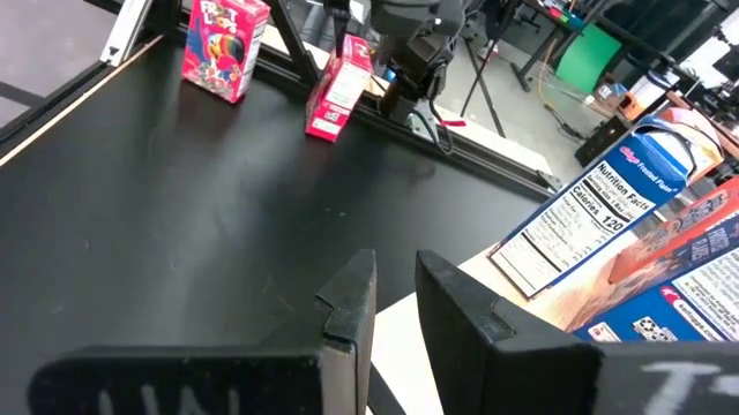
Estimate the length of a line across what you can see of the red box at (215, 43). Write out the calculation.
Actual size ≈ 8.1 cm
Edge pixels: (188, 36), (257, 54)
Apparent size = √((257 − 188)² + (54 − 36)²) = 71 px
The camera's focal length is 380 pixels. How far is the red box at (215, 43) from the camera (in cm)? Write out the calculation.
Depth = focal length × actual size ÷ apparent size = 380 × 8.1 ÷ 71 = 43.4 cm
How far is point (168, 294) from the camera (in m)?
0.298
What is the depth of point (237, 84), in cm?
46.6
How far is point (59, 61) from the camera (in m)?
1.475
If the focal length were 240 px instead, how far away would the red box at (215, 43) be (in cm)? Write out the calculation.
Depth = focal length × actual size ÷ apparent size = 240 × 8.1 ÷ 71 = 27.4 cm
